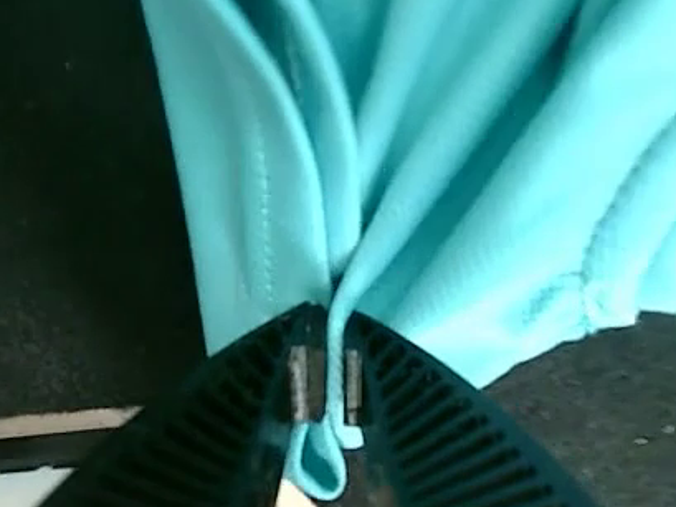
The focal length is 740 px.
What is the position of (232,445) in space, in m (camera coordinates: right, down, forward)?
(-0.013, 0.024, 0.097)

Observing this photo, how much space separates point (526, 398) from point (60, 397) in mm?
105

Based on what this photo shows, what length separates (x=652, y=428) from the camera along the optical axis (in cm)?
16.4

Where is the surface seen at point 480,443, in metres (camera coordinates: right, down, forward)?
(0.018, 0.024, 0.096)

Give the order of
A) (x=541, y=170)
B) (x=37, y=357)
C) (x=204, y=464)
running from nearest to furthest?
(x=204, y=464)
(x=541, y=170)
(x=37, y=357)

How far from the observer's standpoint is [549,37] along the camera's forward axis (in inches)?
4.66

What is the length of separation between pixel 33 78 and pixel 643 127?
0.104 metres

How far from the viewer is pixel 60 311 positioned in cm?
16.1

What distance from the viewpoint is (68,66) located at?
12.9 cm

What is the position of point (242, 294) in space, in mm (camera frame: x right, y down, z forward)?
(-18, 8, 144)

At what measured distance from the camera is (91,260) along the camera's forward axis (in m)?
0.152

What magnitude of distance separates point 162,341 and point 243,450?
7.1 cm

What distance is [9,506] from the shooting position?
179 millimetres

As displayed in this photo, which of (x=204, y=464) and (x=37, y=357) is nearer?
(x=204, y=464)

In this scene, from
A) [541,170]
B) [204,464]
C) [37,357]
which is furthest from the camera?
[37,357]

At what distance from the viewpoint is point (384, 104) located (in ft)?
0.409

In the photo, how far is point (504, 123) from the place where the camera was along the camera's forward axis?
0.416ft

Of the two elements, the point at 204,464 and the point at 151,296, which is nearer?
the point at 204,464

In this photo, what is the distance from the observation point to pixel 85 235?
0.489 feet

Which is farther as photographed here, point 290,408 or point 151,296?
point 151,296

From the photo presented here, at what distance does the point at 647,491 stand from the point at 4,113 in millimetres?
160

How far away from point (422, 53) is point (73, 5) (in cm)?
5.8

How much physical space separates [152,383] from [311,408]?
5.9cm
